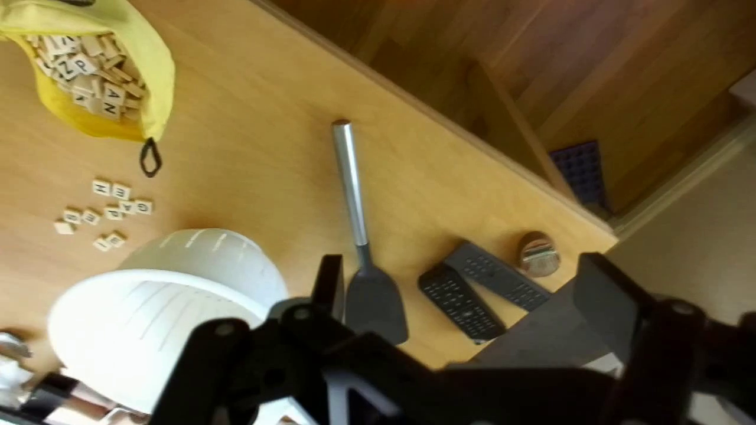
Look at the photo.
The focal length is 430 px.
[request] Ignore everything else; how wide is the small round thumb piano at (x=538, y=255) in inches? Roughly is fine.
[reply] Approx. 2 in
[request] Could you work out the distance between the spatula at (x=353, y=183) and the yellow banana-shaped pouch at (x=162, y=77) in inches? Roughly is fine.
[reply] Approx. 9 in
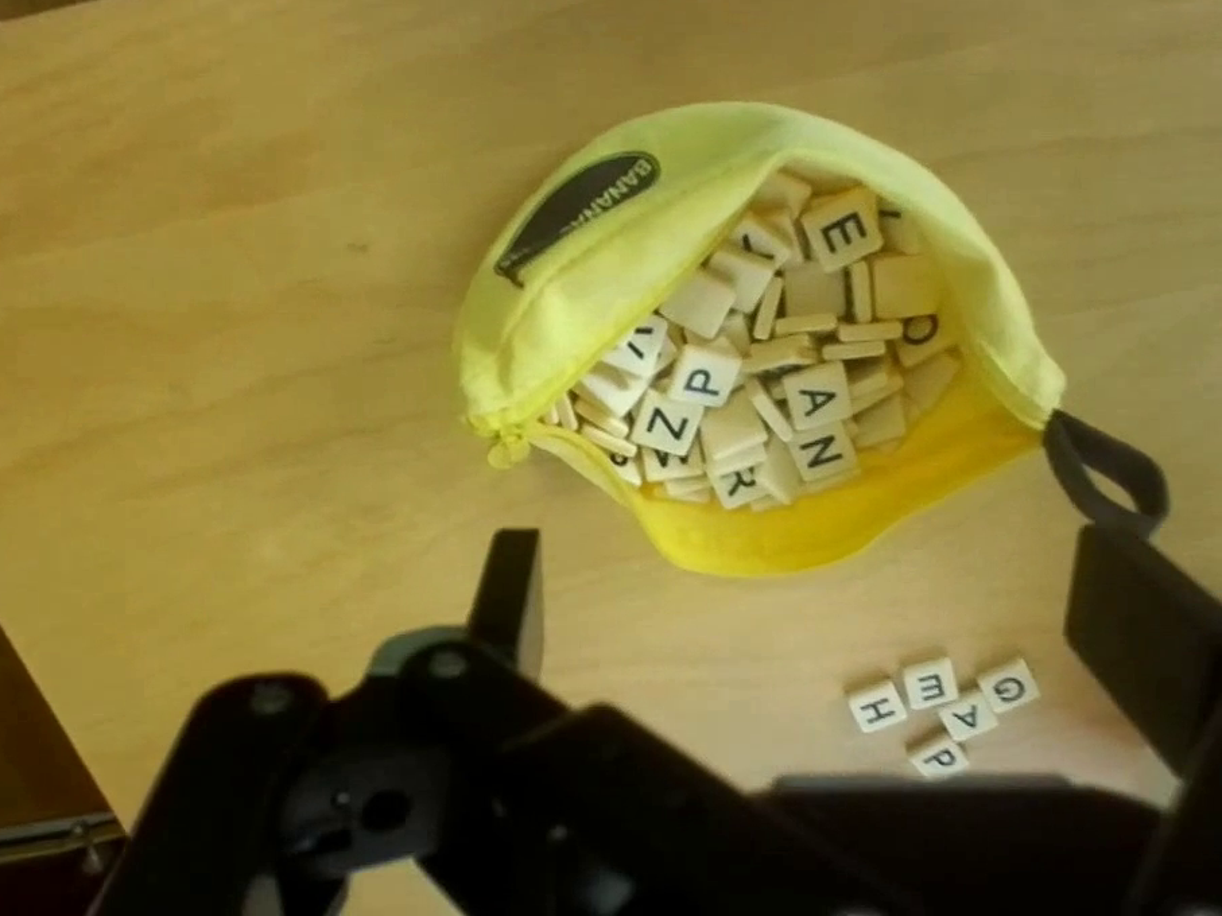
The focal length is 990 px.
[request] Ignore everything else; how wide is the unzipped yellow bag at (x=555, y=310) in inches? Roughly is fine.
[reply] Approx. 6 in
[request] Could you work out the distance between the table at (x=165, y=350) and the unzipped yellow bag at (x=555, y=310) in inches? Roughly is fine.
[reply] Approx. 5 in
